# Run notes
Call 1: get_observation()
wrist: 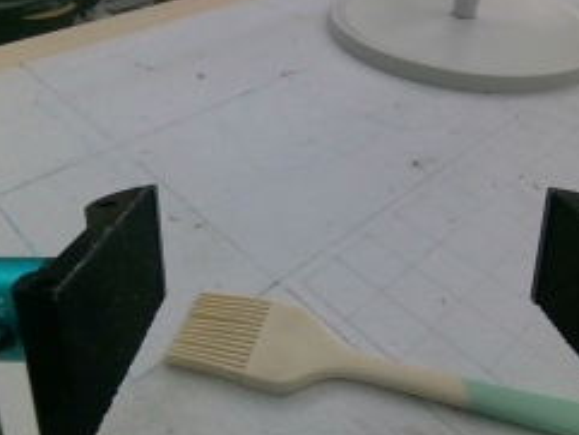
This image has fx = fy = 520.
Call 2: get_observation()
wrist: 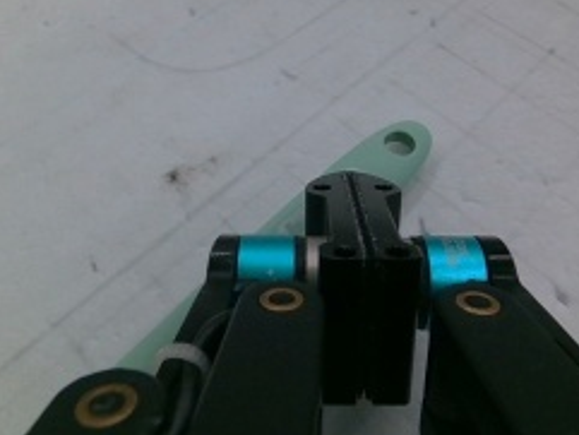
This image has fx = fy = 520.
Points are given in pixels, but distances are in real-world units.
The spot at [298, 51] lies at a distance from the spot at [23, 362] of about 10 centimeters.
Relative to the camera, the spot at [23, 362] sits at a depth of 11 centimeters.
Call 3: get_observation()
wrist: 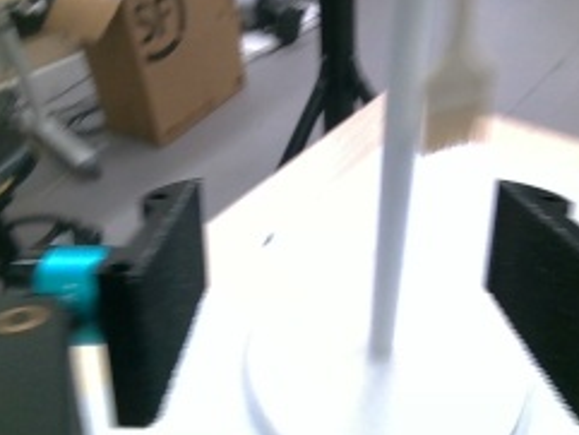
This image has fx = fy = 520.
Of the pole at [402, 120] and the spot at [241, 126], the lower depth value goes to the pole at [402, 120].
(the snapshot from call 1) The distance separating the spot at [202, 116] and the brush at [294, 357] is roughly 17 centimeters.
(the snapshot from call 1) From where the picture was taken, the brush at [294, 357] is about 18 centimeters away.
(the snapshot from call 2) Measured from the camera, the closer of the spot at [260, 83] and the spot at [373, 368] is the spot at [373, 368].
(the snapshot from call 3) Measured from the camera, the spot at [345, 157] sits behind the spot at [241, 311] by 18 centimeters.
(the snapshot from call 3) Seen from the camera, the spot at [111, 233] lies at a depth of 153 centimeters.
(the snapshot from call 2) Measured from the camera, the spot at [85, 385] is 6 centimeters away.
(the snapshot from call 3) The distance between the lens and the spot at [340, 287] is 46 centimeters.
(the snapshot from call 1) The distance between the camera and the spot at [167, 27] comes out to 40 centimeters.
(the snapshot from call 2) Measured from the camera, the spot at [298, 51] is 14 centimeters away.
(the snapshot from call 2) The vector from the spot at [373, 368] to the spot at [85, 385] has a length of 4 centimeters.
